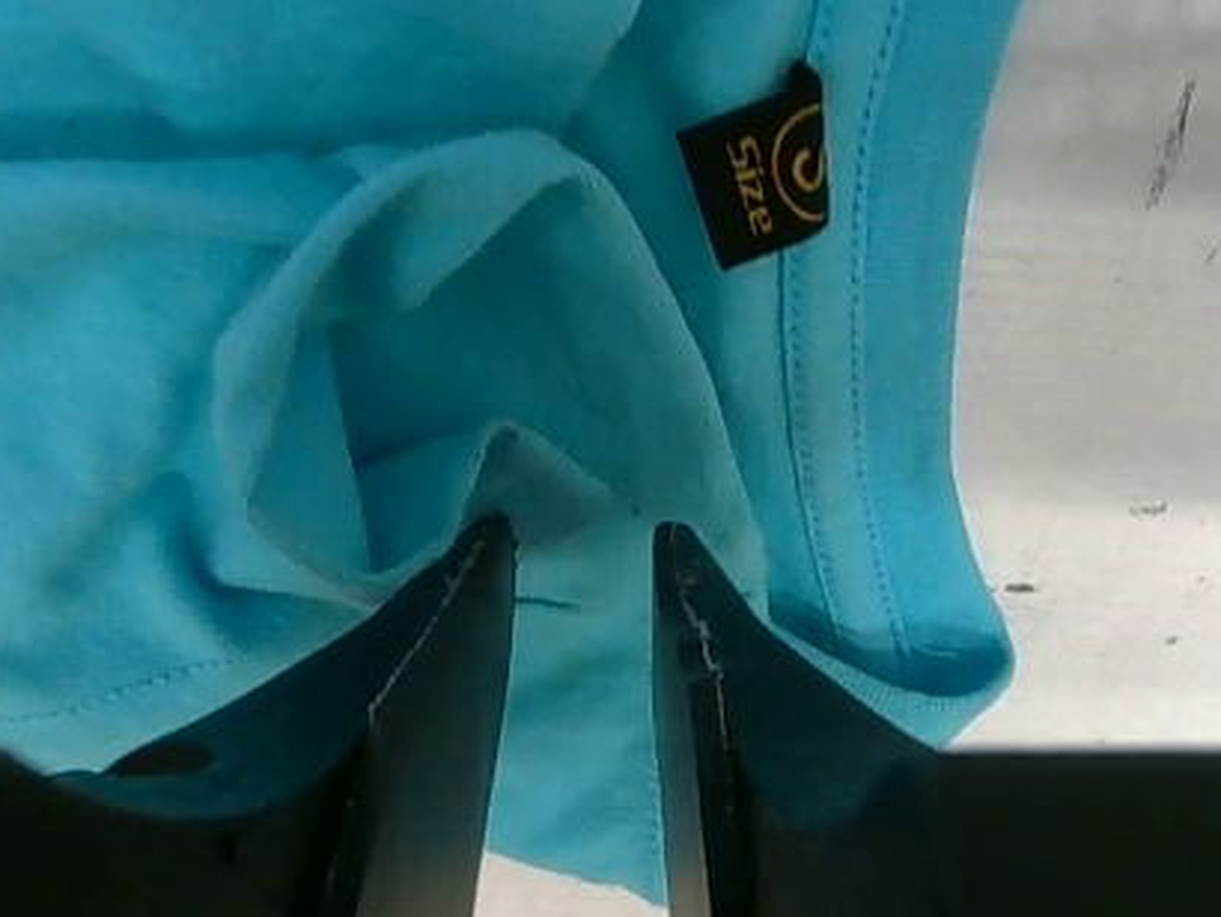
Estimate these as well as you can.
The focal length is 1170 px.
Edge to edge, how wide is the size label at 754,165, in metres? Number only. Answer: 0.014
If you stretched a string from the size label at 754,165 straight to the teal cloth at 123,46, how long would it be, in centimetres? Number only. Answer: 6.6
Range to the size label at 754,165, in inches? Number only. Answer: 4.9
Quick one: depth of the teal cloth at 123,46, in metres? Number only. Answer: 0.117
